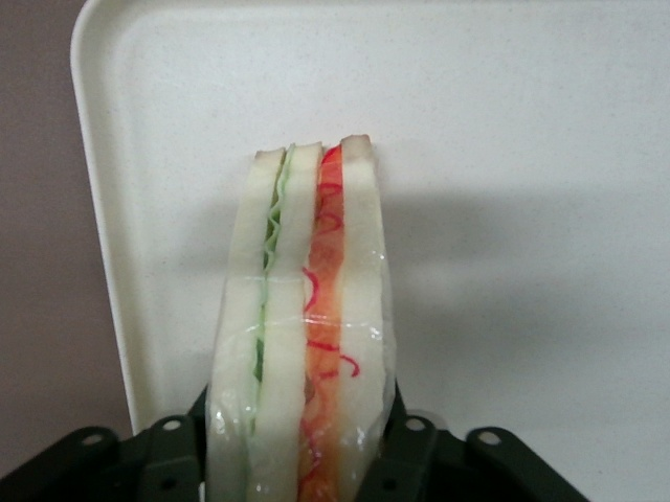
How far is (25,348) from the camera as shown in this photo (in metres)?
0.190

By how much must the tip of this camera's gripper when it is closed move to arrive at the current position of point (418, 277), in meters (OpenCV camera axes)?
(0.048, -0.043, 0.019)

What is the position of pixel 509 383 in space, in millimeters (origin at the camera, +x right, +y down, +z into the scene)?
(83, 62, 197)

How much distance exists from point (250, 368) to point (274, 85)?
0.367 feet

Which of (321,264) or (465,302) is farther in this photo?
(465,302)

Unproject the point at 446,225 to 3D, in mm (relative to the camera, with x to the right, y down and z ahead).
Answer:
(48, -14, 178)

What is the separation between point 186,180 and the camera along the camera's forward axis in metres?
0.170

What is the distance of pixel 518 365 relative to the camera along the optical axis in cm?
19.5

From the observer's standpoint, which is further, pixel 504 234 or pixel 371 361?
pixel 504 234

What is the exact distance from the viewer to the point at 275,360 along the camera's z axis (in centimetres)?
11.2

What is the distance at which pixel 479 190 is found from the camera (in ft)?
0.572

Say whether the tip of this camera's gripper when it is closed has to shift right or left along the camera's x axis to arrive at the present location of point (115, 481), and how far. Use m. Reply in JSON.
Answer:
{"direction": "left", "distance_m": 0.044}

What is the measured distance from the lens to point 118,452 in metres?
0.109

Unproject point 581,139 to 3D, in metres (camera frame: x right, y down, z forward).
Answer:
(0.103, -0.049, 0.170)

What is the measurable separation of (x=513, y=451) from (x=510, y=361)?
10.2cm

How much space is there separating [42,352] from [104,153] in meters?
0.102

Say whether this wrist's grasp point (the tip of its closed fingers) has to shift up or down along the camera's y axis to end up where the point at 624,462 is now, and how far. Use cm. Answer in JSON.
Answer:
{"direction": "down", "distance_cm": 5.5}

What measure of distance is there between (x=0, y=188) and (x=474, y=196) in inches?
7.99

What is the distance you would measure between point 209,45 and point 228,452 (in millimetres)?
146

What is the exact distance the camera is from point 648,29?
16.1 cm

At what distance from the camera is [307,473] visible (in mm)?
102

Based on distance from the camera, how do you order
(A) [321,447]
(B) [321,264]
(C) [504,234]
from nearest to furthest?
(A) [321,447] → (B) [321,264] → (C) [504,234]

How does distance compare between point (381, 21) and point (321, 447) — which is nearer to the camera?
point (321, 447)

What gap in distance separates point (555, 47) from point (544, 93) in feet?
0.057

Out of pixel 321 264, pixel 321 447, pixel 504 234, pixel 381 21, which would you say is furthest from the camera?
pixel 504 234

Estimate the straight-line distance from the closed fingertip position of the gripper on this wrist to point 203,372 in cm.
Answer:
5.8

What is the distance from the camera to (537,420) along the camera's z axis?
7.96 inches
